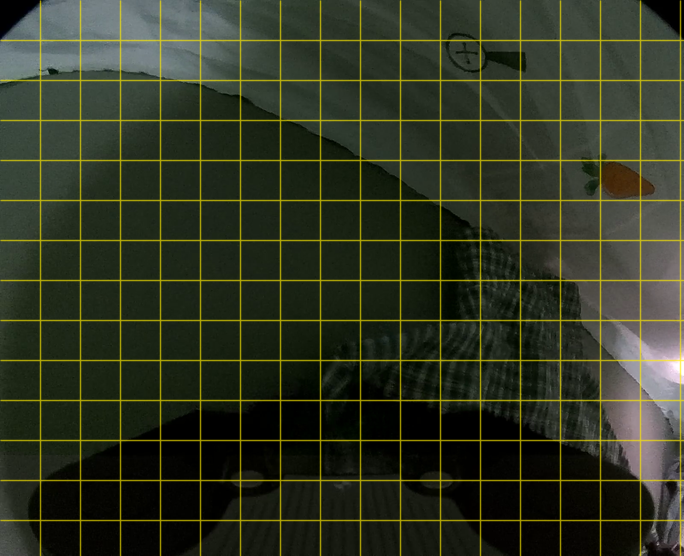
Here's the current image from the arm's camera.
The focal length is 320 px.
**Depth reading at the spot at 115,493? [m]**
Roughly 0.047 m

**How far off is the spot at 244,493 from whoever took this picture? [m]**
Roughly 0.057 m

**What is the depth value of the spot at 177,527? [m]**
Roughly 0.042 m

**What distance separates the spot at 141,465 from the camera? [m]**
Roughly 0.059 m

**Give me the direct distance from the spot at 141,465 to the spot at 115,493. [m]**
Roughly 0.012 m

